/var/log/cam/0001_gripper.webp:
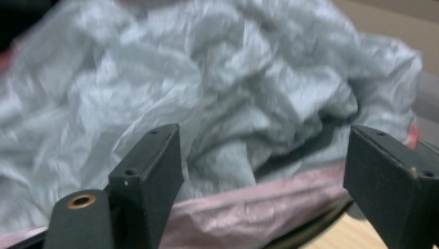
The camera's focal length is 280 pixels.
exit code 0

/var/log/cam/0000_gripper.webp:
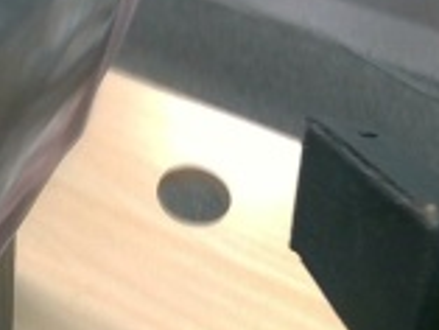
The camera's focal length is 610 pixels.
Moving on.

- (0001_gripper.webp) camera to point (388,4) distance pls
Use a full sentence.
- The distance from the camera to point (388,4) is 1287 millimetres.
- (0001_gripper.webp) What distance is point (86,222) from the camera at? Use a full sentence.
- The picture puts point (86,222) at a depth of 63 millimetres.
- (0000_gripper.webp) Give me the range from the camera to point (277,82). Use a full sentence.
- The camera sees point (277,82) at a depth of 1510 millimetres.
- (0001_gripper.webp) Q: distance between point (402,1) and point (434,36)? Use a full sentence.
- Point (434,36) lies at a distance from point (402,1) of about 220 millimetres.
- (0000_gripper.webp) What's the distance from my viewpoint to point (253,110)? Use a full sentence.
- Seen from the camera, point (253,110) lies at a depth of 1429 millimetres.
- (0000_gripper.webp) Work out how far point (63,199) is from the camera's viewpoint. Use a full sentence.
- Point (63,199) appears at a camera distance of 395 millimetres.
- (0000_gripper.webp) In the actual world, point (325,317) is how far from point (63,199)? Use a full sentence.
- In the real scene, point (325,317) and point (63,199) are separated by 174 millimetres, point to point.
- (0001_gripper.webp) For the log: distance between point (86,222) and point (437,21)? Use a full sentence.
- The real-world distance between point (86,222) and point (437,21) is approximately 1591 millimetres.
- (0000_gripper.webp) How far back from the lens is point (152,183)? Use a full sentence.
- Measured from the camera, point (152,183) is 421 millimetres away.
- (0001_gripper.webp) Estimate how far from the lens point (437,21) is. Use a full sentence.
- From the lens, point (437,21) is about 1191 millimetres away.
